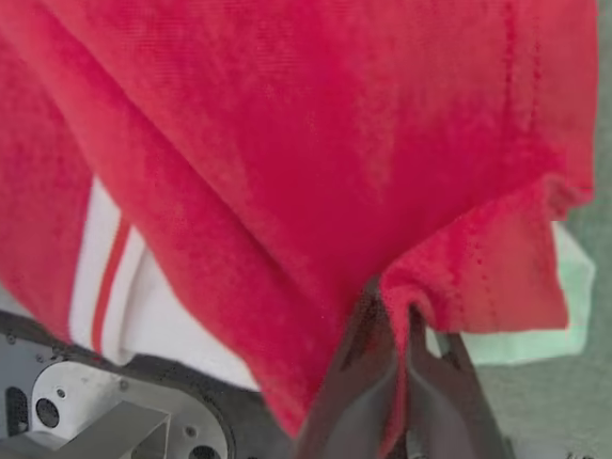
Prompt: Any idea how far the garment near [309, 45] is from the spot at [576, 369]? Answer in mm. Number only.
Response: 93

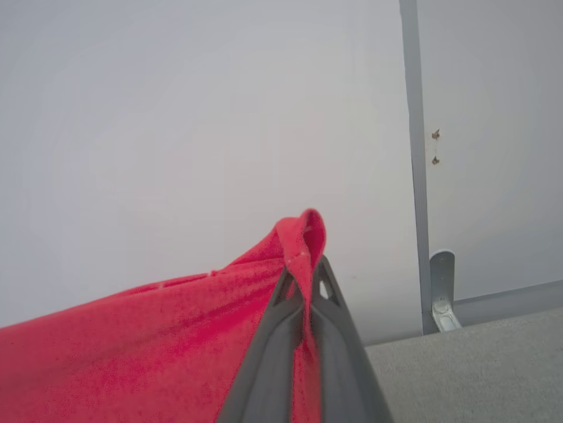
Prompt: Any idea how far the wall near [163, 117] is from the spot at [45, 21]? Answer in mm. Number only.
Response: 167

